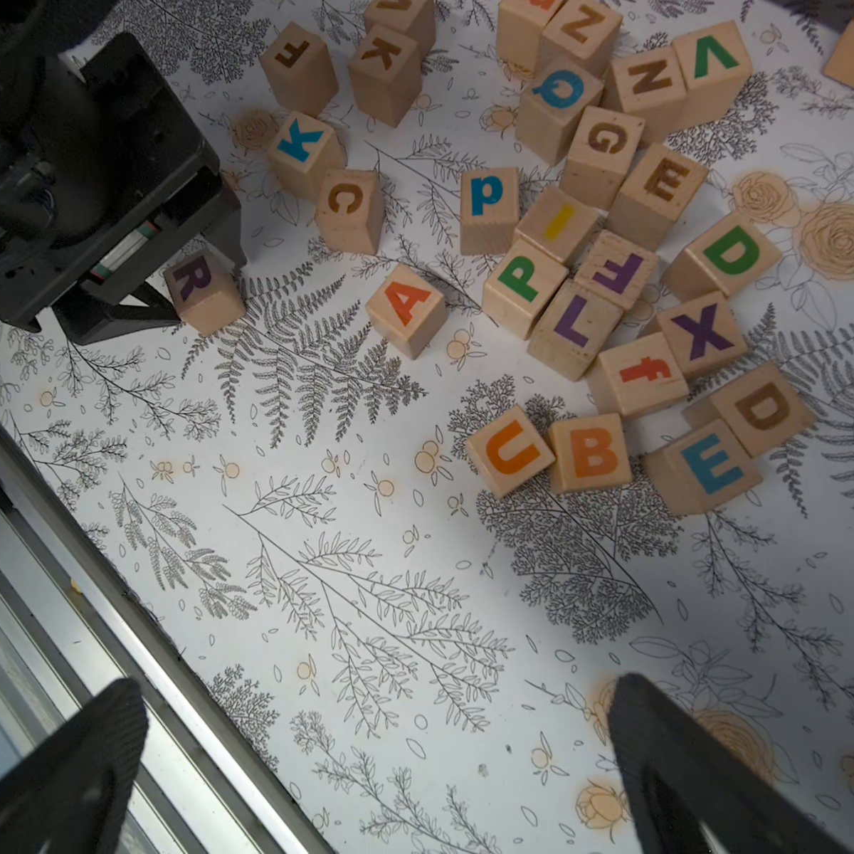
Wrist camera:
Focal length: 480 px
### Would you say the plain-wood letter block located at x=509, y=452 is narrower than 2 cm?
Nope

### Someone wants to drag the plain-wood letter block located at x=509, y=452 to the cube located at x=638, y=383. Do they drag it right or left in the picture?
Right

